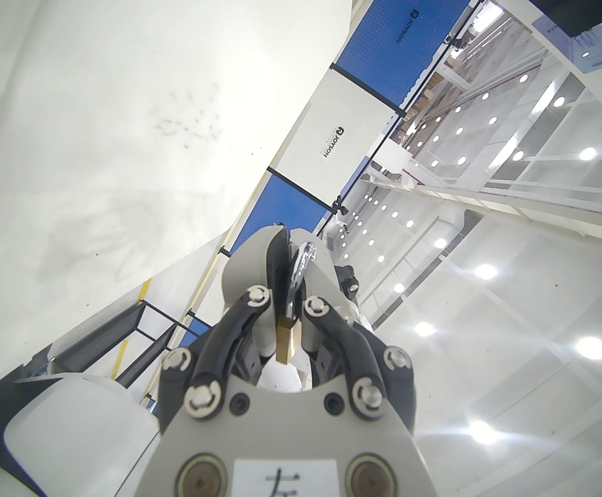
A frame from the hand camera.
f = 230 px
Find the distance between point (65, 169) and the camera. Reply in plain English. It's roughly 0.14 metres from the lens.
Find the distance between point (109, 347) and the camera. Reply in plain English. It's roughly 2.11 metres from the lens.
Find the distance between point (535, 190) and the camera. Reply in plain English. It's roughly 5.08 metres from the lens.
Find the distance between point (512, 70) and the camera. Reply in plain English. It's roughly 5.90 metres from the lens.
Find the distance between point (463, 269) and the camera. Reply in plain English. It's roughly 6.45 metres from the lens.
